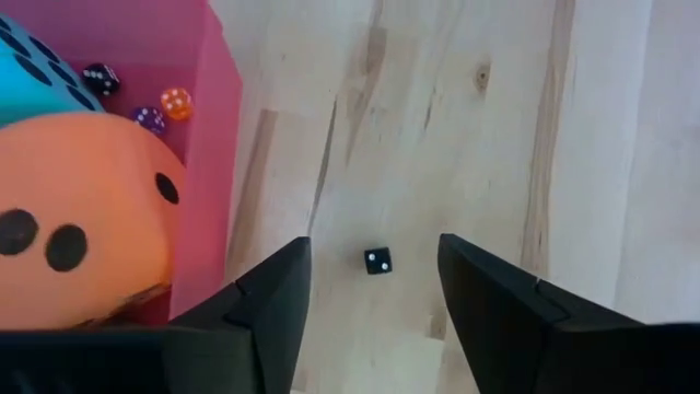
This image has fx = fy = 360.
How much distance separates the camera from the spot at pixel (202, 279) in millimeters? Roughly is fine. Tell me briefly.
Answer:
Around 171 mm.
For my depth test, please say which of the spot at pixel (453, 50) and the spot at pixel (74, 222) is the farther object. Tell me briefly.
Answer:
The spot at pixel (453, 50) is further.
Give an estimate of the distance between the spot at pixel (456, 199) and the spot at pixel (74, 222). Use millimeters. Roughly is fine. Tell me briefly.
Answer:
Approximately 181 mm.
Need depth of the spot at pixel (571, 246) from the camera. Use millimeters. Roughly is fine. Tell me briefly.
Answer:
About 200 mm.
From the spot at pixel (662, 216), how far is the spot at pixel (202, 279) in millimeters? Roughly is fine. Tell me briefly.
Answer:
Roughly 252 mm.
